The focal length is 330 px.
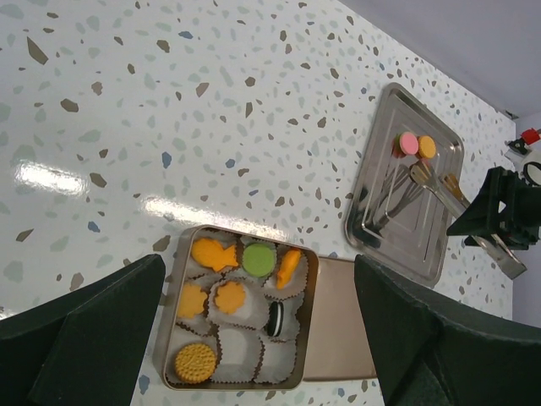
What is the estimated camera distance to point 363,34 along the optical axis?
63.5cm

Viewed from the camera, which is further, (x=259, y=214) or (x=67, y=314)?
(x=259, y=214)

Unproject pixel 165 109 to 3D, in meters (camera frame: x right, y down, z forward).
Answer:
(-0.146, -0.127, 0.434)

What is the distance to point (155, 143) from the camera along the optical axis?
1.386 feet

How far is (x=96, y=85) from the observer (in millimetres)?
397

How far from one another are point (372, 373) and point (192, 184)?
1.402 ft

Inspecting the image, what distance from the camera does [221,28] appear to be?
19.21 inches

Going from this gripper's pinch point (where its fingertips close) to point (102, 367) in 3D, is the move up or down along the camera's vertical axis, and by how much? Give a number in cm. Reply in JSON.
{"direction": "down", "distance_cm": 2.3}

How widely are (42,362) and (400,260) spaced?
616 millimetres

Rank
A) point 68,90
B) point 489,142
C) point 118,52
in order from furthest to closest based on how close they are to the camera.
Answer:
1. point 489,142
2. point 118,52
3. point 68,90

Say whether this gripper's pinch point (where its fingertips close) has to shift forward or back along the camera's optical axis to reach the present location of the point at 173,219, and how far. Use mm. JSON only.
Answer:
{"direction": "forward", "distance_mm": 275}

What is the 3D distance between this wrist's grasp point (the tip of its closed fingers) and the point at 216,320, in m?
0.299

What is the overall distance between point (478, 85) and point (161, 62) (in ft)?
2.456

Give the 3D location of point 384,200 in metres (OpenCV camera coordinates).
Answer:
(0.200, -0.009, 0.609)

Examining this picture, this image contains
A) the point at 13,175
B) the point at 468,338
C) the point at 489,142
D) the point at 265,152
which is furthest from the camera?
the point at 489,142

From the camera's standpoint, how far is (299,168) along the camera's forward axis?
526mm

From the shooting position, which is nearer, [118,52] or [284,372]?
[118,52]

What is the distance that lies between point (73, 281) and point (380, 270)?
365 mm

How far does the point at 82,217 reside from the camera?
1.227 ft

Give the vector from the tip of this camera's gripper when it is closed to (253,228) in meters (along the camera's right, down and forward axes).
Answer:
(-0.025, 0.009, 0.328)

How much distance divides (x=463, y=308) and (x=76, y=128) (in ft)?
1.392

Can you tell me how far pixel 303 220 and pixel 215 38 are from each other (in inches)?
11.89

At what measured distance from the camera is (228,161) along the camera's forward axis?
1.538 ft

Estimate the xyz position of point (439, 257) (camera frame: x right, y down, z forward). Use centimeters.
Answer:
(33.1, 10.4, 66.0)

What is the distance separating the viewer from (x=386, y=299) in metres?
0.107

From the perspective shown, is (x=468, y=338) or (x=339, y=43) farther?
(x=339, y=43)

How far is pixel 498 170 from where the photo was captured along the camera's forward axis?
0.482 metres
